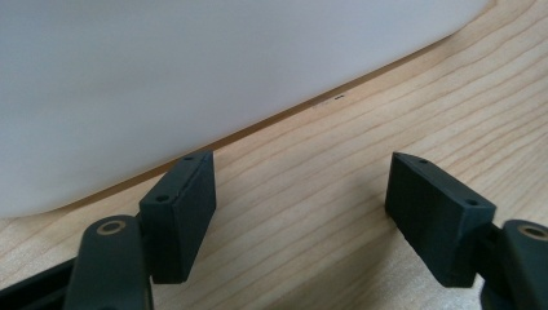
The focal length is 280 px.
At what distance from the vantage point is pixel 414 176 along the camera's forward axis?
7.8 cm

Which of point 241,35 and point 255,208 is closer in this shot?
point 241,35

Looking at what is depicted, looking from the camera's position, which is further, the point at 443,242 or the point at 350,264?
the point at 350,264

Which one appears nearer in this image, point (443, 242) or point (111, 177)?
point (443, 242)

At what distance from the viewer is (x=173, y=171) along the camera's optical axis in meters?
0.079

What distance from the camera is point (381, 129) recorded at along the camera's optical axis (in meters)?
0.123

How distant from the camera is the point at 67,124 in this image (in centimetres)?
7.2

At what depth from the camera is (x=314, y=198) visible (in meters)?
0.107

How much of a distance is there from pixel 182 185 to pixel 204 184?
0.043ft

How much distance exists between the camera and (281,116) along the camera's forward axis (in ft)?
0.415

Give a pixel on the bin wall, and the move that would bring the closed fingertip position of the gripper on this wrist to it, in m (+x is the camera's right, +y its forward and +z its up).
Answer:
(194, 63), offset (-0.032, -0.036, 0.031)

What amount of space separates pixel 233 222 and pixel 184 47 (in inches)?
2.42

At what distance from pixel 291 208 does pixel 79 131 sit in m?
0.072

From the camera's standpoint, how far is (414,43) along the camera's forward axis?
0.411ft

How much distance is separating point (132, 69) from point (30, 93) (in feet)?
0.072

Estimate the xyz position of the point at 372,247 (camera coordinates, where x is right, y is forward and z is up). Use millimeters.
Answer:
(35, 98, -33)

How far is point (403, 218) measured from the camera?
83 millimetres

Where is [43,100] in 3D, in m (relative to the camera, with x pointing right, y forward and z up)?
(-0.053, 0.064, 0.013)
